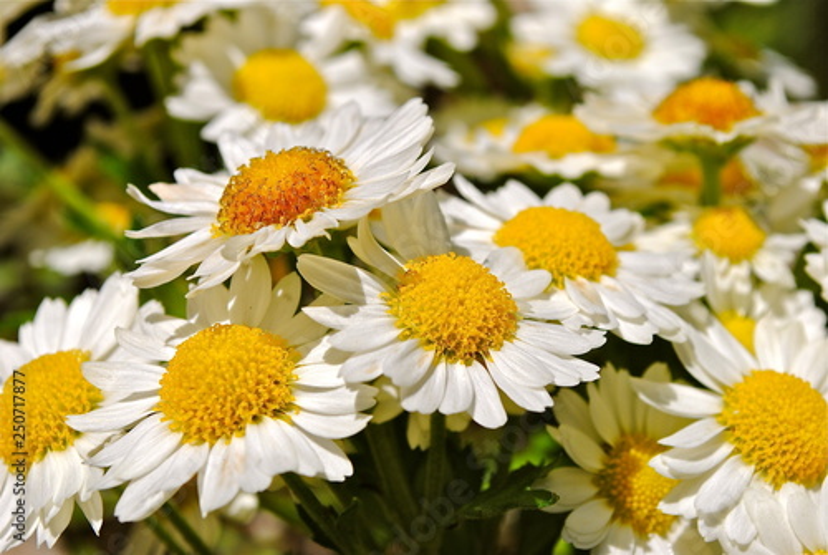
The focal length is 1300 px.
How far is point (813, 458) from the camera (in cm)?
17.5
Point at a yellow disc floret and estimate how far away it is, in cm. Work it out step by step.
Pixel: (227, 383)
Edge pixels: (159, 411), (295, 352)
Apparent span = sqrt((295 - 159)**2 + (411 - 352)**2) = 148 px
Real span ~ 1.9 cm
Depth = focal length * real span / apparent span = 1300 * 1.9 / 148 = 16.7 cm
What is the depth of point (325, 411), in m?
0.161
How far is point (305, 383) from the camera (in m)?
0.165
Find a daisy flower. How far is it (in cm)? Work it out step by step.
Pixel: (287, 189)
Edge pixels: (131, 272), (429, 133)
Apparent span = sqrt((429 - 131)**2 + (272 - 133)**2) = 329 px
Real span ~ 4.4 cm
Depth = focal length * real span / apparent span = 1300 * 4.4 / 329 = 17.4 cm
